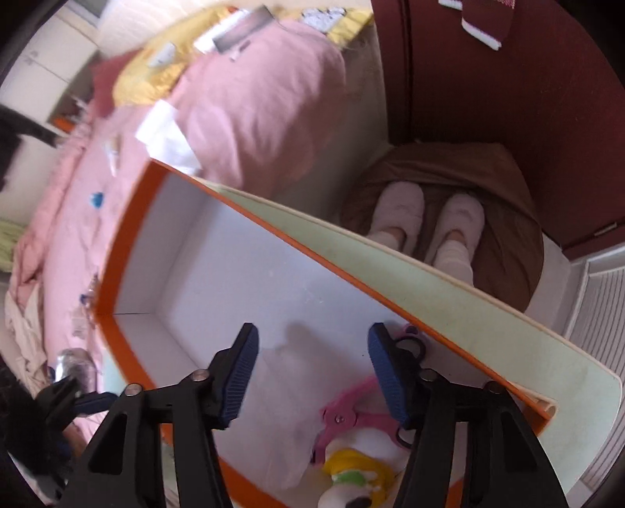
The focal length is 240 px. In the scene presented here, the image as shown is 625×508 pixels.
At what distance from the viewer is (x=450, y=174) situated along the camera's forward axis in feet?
1.52

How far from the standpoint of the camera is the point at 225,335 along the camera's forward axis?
0.515 ft

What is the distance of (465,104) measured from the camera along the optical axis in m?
0.38

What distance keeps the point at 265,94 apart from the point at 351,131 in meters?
0.28

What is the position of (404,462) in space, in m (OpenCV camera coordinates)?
(0.059, 0.126, 0.107)

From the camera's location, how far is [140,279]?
0.15 m

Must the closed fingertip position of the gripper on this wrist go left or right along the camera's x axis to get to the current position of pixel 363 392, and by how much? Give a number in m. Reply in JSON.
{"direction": "right", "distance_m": 0.027}

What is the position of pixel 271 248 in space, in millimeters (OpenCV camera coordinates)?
(-26, -11, 153)

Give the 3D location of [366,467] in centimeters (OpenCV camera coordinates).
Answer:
(3.3, 12.3, 10.6)

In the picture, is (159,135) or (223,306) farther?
(159,135)

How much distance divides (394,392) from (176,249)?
0.18 metres

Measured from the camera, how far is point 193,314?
0.17 metres

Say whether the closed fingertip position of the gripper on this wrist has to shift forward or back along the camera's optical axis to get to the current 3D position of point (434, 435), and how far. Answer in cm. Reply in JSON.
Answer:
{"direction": "back", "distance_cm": 8.2}

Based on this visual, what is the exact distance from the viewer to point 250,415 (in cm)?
14.5

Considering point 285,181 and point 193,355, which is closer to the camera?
point 193,355

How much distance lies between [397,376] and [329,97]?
446 mm

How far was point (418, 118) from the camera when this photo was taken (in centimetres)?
53.6

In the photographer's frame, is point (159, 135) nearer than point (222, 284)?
No

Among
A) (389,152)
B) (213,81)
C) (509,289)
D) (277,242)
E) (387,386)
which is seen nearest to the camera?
(387,386)

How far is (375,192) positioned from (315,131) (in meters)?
0.24

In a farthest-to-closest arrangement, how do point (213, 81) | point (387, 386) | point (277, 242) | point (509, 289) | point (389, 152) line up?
point (389, 152)
point (509, 289)
point (213, 81)
point (277, 242)
point (387, 386)

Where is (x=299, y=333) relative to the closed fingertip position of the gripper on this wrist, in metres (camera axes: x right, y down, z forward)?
(-0.009, 0.004, 0.012)

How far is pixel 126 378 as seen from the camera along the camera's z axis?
104mm

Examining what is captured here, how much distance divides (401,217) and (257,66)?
1.388 ft

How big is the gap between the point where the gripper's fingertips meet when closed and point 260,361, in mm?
47

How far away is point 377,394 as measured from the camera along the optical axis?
0.12 m
